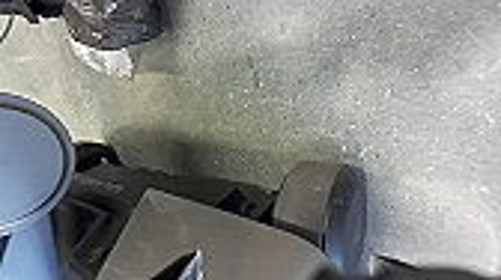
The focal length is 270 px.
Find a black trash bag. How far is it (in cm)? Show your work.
Position in the image: (111, 25)
Edge pixels: (70, 25), (159, 25)
Span in the image = 159 - 70 = 89 px
Actual span: about 12.4 cm
Depth = focal length * actual span / span in the image = 270 * 12.4 / 89 = 37.6 cm
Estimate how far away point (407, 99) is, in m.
0.278
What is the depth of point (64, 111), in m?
0.760
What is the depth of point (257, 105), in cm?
38.2
